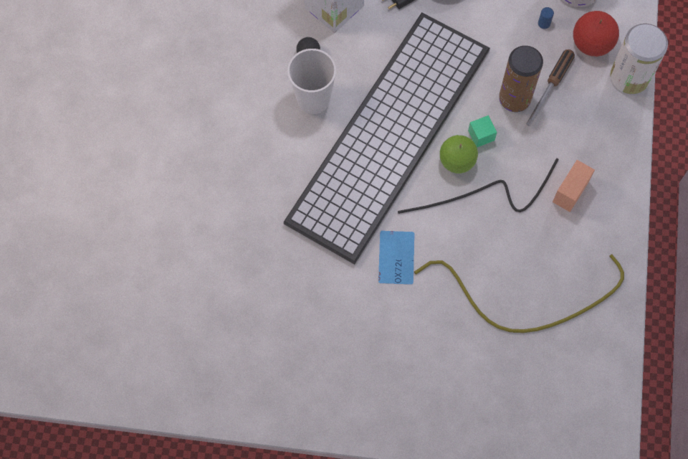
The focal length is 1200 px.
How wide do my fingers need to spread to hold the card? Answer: 0.2ft.
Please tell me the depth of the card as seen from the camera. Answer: 6.1ft.
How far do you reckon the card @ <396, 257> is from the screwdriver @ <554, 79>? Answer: 1.3ft.
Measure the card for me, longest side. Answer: 0.3ft.
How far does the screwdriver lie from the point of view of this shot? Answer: 6.4ft.
